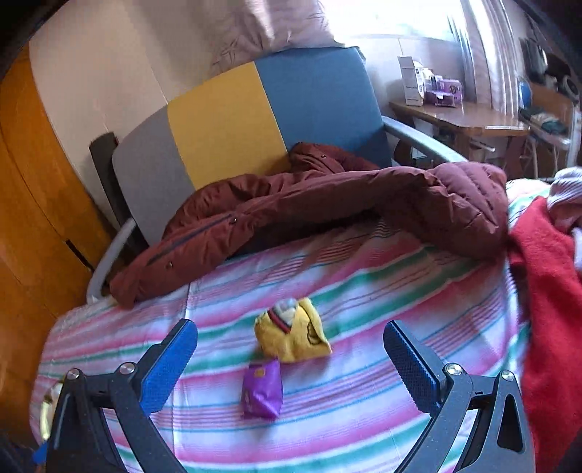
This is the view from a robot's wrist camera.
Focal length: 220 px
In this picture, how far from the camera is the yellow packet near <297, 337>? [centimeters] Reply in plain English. Somewhere near 19.9 cm.
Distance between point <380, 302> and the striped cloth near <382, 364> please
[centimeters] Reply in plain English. Around 7.2 cm, point to point.
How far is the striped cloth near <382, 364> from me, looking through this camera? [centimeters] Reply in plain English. Close to 18.7 cm.
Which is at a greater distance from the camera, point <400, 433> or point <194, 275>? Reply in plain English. Point <194, 275> is deeper.
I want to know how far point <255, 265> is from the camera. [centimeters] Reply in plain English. Roughly 33.2 cm.
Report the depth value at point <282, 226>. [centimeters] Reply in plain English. Point <282, 226> sits about 32.2 cm away.
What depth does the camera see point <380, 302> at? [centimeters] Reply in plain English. About 23.4 cm.
